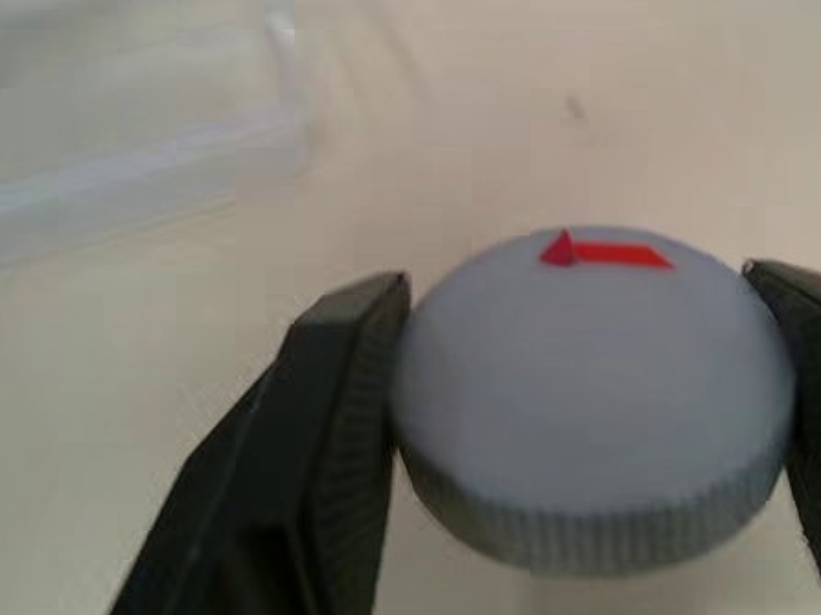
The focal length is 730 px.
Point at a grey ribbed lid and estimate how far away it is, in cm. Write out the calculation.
Position in the image: (593, 409)
Endpoints: (393, 400), (792, 400)
Apparent size = 792 - 393 = 399 px
Physical size ≈ 4.5 cm
Distance = focal length × physical size / apparent size = 730 × 4.5 / 399 = 8.2 cm
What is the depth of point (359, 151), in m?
0.208
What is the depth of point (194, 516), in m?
0.061
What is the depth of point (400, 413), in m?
0.081
